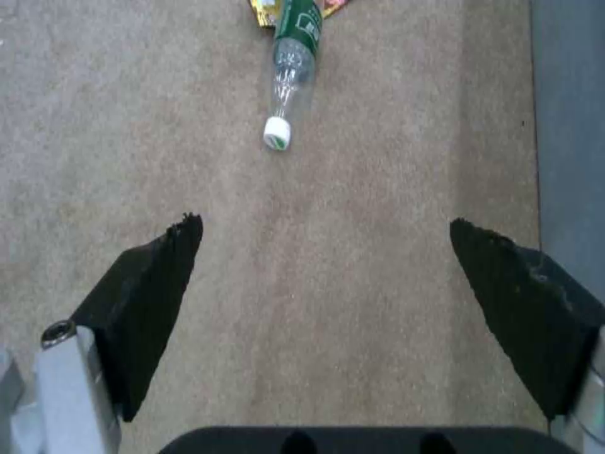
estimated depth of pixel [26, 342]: 0.303 m
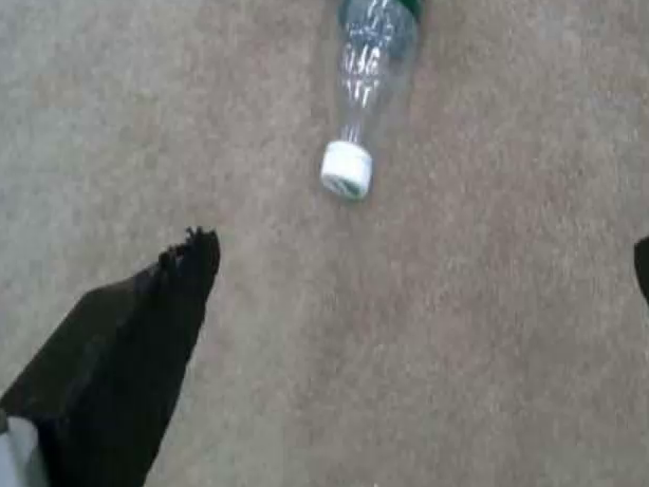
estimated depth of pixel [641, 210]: 0.348 m
